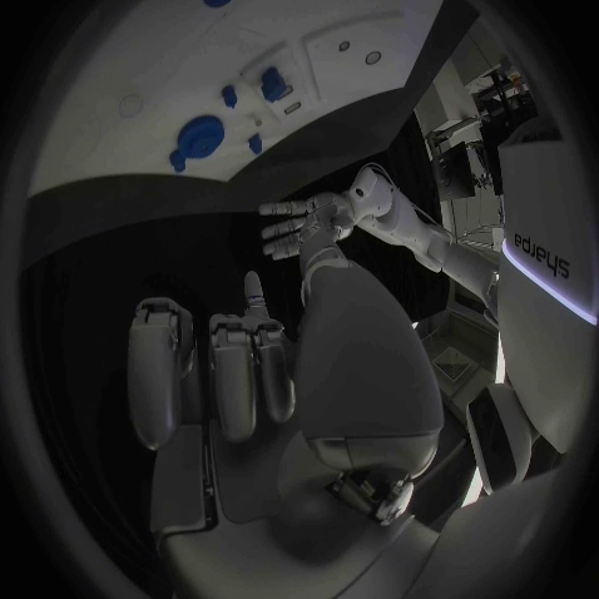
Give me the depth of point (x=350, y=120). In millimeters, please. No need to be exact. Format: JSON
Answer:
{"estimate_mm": 270}
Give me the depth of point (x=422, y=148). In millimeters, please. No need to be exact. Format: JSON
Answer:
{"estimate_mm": 919}
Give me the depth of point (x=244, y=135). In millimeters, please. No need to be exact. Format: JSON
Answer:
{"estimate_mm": 207}
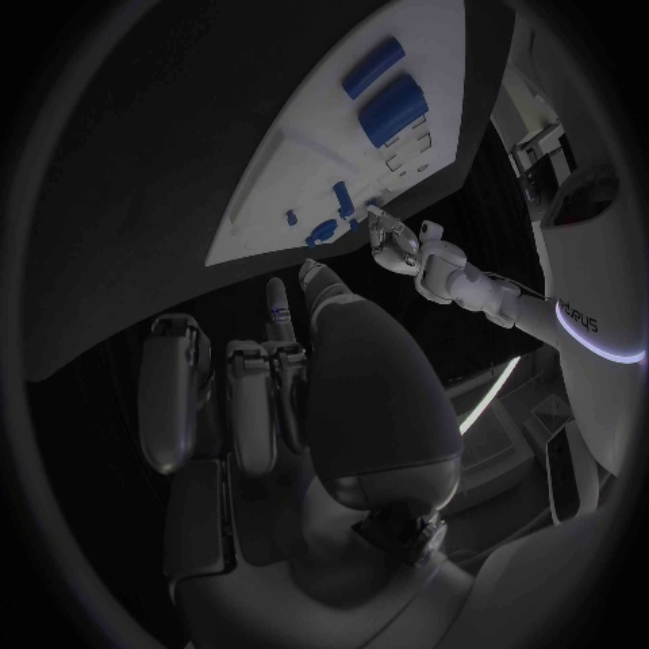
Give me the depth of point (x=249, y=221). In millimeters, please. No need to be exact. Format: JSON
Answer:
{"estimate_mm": 201}
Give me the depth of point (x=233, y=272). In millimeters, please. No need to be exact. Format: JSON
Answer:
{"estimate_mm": 368}
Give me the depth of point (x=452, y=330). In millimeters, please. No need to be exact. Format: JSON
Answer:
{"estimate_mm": 1037}
